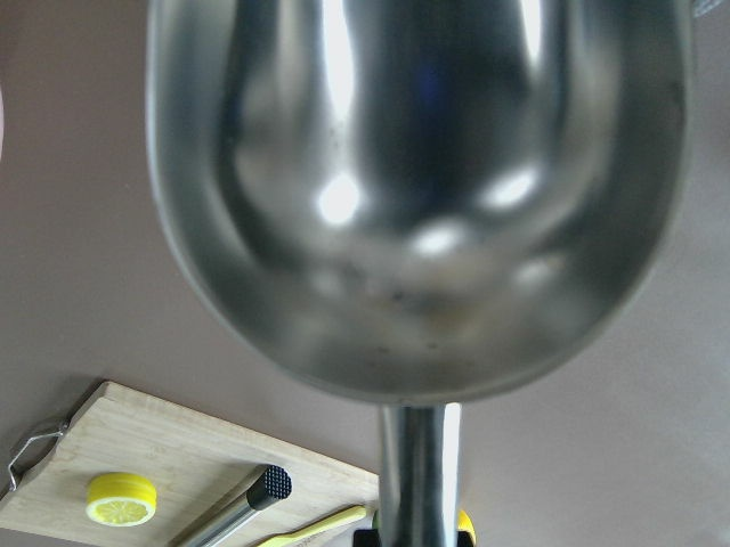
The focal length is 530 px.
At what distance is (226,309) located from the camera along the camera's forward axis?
0.09 metres

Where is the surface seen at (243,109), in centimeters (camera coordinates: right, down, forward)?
(-2.2, -2.9, 9.3)

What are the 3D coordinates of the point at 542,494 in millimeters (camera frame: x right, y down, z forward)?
(218, 276, 653)

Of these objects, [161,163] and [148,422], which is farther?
[148,422]

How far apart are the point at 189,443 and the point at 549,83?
448 millimetres

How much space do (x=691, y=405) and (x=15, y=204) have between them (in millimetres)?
639

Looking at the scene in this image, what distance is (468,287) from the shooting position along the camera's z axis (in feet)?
0.29

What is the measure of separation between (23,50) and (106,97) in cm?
4.1

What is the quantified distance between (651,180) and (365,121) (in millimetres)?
68

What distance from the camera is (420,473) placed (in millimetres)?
87

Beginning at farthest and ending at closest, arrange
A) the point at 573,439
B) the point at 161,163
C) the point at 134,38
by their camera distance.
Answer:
the point at 573,439, the point at 134,38, the point at 161,163

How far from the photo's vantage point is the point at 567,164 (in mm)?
95

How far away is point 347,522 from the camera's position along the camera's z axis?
0.58 meters

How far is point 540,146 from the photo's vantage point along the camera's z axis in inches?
3.79

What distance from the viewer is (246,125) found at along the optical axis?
9.3cm

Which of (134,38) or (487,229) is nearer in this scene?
(487,229)

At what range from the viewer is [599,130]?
96 mm

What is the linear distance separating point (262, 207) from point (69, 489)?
1.662 ft

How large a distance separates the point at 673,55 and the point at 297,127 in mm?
103

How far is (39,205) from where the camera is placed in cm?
31.4

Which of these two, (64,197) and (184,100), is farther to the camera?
(64,197)

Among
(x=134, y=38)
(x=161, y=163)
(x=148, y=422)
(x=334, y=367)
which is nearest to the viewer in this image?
(x=334, y=367)

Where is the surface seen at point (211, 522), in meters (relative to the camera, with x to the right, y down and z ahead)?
(-0.155, 0.251, 0.526)
